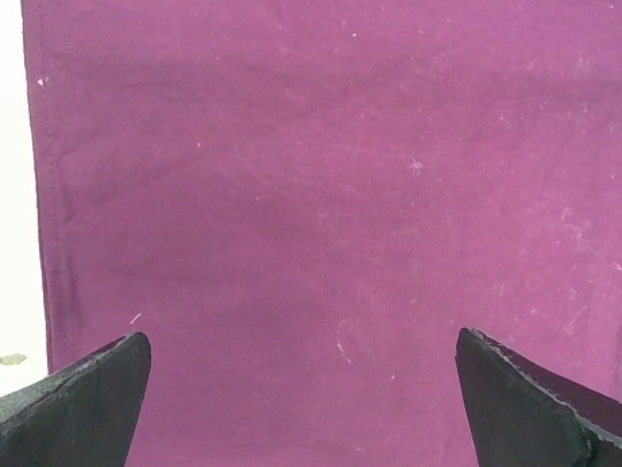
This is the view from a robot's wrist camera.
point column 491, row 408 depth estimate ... 0.12 meters
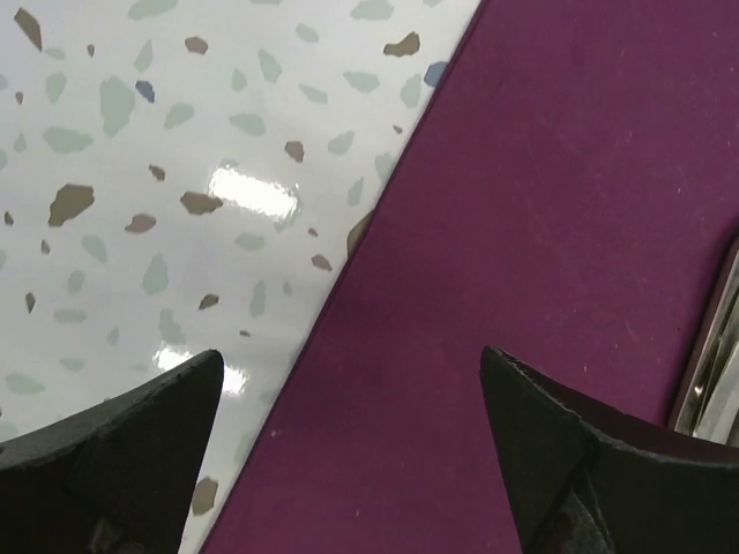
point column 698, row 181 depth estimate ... 0.25 meters
